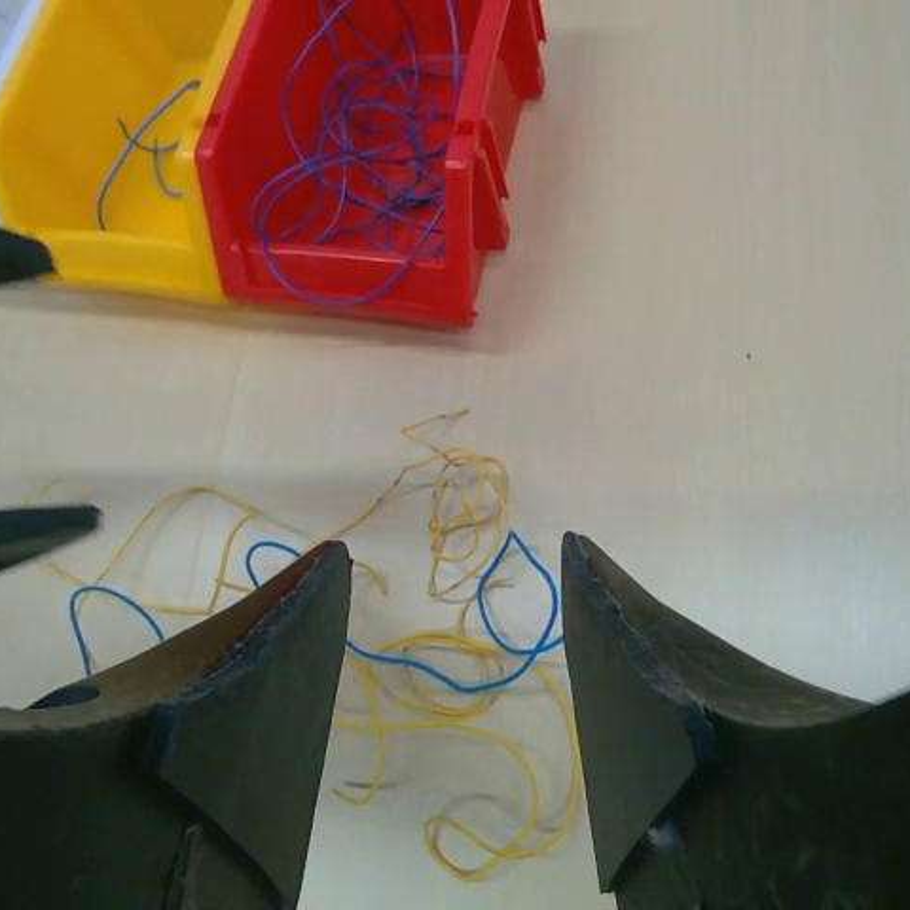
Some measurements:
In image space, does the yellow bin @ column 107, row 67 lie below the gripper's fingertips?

no

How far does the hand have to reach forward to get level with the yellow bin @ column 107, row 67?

approx. 334 mm

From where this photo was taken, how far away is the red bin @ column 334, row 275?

approx. 320 mm

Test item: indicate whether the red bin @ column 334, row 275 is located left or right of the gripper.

left

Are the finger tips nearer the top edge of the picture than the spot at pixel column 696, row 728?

yes

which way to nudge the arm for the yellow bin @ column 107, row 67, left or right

left

